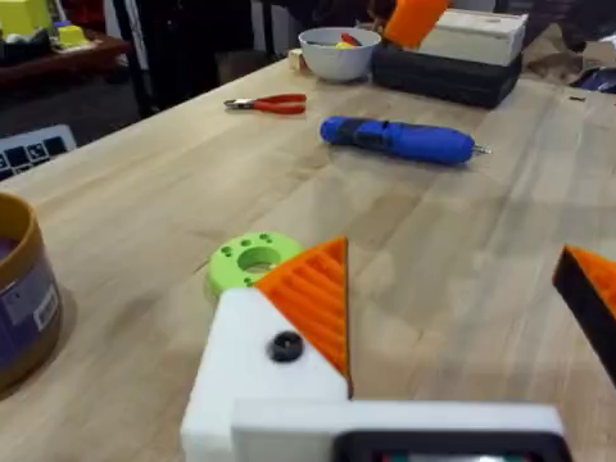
How far is the dark box near (451, 71) from where the picture was taken? Use a full sentence. The dark box near (451, 71) is at a depth of 0.763 m.
Checking: how far is the dark box near (451, 71) from the light green disc near (252, 261)? Use a full sentence. Measured point to point, the dark box near (451, 71) and the light green disc near (252, 261) are 0.523 m apart.
Is the white bowl near (340, 51) further back in the scene than the blue screwdriver near (399, 139)? Answer yes or no. Yes
Which is the far one, the light green disc near (252, 261) or pixel (363, 127)? Use a full sentence. Of the light green disc near (252, 261) and pixel (363, 127), the more distant from the viewpoint is pixel (363, 127).
What depth would a depth sensor at the camera report for pixel (252, 308)? Use a full sentence. Pixel (252, 308) sits 0.148 m from the camera.
What is the distance between the camera and pixel (431, 144)? Use a full sentence. From the viewpoint of this photo, pixel (431, 144) is 0.584 m away.
How distant is the white bowl near (340, 51) from the blue screwdriver near (399, 139)? Use a full sentence. The vector from the blue screwdriver near (399, 139) to the white bowl near (340, 51) has a length of 0.286 m.
Check: pixel (571, 161) nearer than 0.3 m to camera? Answer yes or no. No
